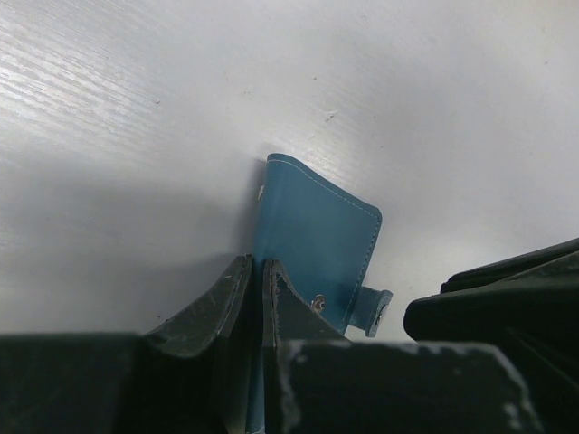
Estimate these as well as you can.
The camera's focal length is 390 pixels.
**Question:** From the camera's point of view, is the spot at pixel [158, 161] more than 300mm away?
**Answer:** no

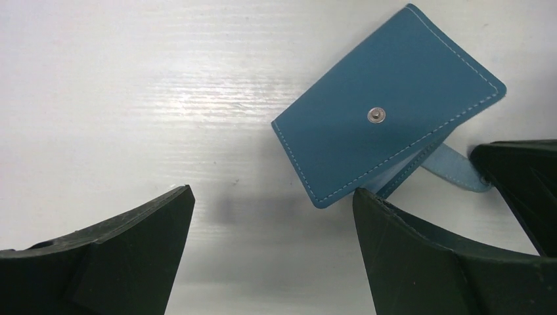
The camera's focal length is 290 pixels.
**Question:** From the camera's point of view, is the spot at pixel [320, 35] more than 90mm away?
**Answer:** yes

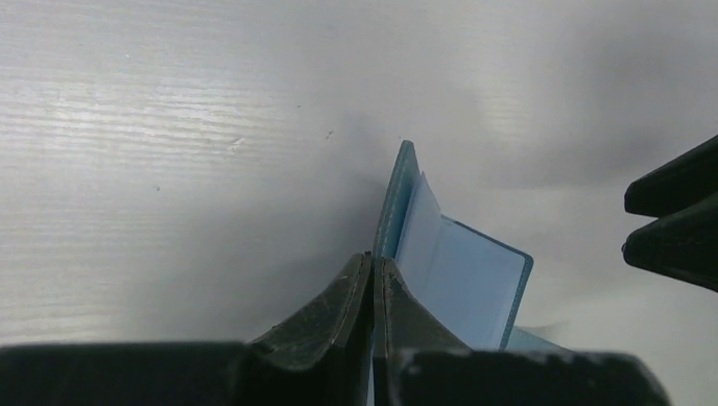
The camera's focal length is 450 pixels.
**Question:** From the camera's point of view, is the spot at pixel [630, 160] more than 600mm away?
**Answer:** no

